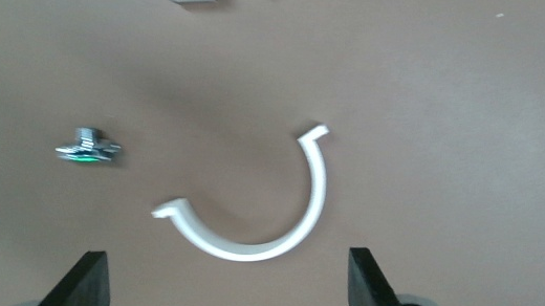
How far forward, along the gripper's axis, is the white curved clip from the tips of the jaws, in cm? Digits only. 24.9
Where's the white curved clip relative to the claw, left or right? left
